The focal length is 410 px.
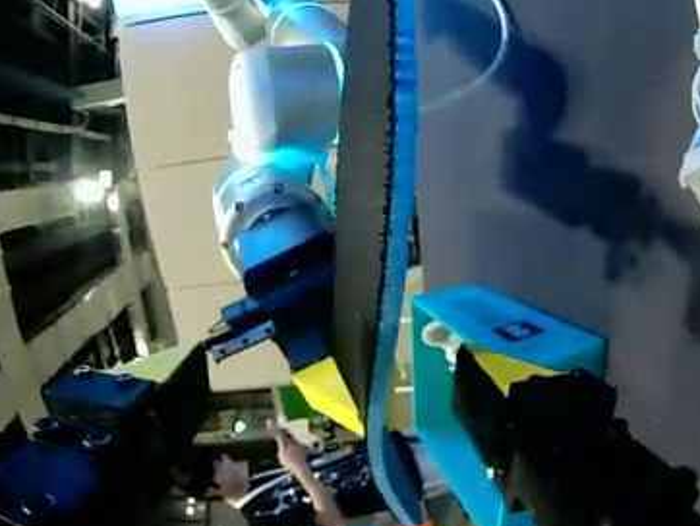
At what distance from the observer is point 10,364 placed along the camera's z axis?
11.991 ft

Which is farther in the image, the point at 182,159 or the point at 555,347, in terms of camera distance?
the point at 182,159

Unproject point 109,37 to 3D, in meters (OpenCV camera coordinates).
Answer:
(-4.105, -3.649, 5.248)

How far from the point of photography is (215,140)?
207.3 cm

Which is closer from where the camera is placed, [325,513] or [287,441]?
[325,513]

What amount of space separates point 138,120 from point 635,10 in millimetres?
2255

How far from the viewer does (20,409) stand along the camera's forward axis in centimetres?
369.7

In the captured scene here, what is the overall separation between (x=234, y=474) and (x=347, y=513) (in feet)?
1.515

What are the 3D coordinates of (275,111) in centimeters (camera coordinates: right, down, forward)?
(-5.8, -11.8, 30.0)

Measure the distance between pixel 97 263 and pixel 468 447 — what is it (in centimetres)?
670.0

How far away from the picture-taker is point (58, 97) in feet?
14.684

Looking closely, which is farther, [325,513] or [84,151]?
[84,151]

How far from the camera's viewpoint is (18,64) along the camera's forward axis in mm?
3489

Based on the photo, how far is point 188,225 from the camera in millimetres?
2266

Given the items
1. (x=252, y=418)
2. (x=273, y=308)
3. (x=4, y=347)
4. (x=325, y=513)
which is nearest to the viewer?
(x=273, y=308)

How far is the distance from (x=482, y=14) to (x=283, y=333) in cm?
58.8

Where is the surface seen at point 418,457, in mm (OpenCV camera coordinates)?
(258, 741, 1407)

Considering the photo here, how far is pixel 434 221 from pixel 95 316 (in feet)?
21.031

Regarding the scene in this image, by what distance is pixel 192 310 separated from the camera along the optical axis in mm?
2507

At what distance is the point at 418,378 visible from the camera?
781 mm

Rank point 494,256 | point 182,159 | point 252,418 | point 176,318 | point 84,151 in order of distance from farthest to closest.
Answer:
point 252,418 > point 84,151 > point 176,318 > point 182,159 > point 494,256

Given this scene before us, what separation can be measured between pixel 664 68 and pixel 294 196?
361 mm

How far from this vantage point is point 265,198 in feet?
0.998
